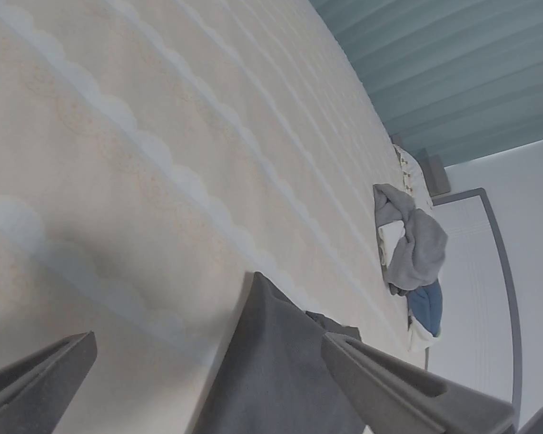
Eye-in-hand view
Q: is the surface at (312, 132) nearer to camera compared to the surface at (127, 186)
(yes/no)
A: No
Q: How far off is the surface at (127, 186) from the surface at (165, 257)?
A: The surface at (127, 186) lies at a distance from the surface at (165, 257) of about 4.2 cm.
Q: From the camera's point of view, which is nearer: the surface at (302, 68) or the surface at (165, 257)?
A: Of the surface at (302, 68) and the surface at (165, 257), the shallower in depth is the surface at (165, 257).
Q: Tell me how far into the scene the surface at (8, 47) sits, measured from the camera.
A: In camera coordinates, the surface at (8, 47) has a depth of 6.1 cm.
Q: How far from the camera would you say the surface at (204, 89) is?
A: The surface at (204, 89) lies at roughly 17.1 cm from the camera.
Q: Estimate depth: the surface at (272, 238).
A: From the viewpoint of this photo, the surface at (272, 238) is 19.8 cm away.
